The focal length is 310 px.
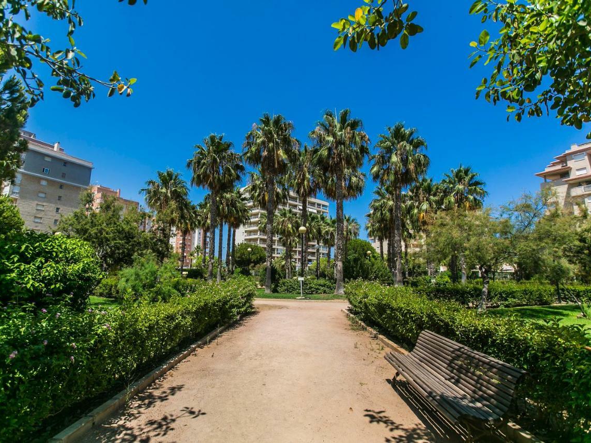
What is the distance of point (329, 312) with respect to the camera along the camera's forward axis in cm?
1515

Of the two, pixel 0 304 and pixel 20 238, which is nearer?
pixel 0 304

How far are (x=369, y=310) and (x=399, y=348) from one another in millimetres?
2796

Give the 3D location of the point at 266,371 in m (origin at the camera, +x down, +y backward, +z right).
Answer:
(2.95, -6.04, -0.57)

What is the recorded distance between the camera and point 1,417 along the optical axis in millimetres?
2449

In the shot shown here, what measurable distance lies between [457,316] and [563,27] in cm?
456

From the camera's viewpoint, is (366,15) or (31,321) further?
(31,321)

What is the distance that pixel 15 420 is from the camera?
249 cm

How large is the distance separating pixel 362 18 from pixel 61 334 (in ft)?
14.6

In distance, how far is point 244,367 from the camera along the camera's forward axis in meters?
6.24

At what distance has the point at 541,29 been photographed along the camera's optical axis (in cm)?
286

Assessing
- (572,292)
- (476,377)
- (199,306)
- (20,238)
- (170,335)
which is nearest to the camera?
(476,377)

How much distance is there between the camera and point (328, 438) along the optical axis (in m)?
3.64

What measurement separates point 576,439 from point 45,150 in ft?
224

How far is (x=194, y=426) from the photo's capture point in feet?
12.4

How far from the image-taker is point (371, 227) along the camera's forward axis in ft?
143

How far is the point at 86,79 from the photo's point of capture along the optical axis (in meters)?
3.18

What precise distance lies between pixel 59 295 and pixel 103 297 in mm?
11678

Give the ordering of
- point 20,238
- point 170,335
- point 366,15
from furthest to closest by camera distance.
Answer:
point 20,238, point 170,335, point 366,15

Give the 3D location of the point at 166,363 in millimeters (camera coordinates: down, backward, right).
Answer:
(2785, -5919, -2538)

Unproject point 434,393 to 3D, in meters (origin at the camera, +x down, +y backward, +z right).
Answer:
(2.16, -3.94, 1.74)

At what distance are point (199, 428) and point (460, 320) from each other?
448cm
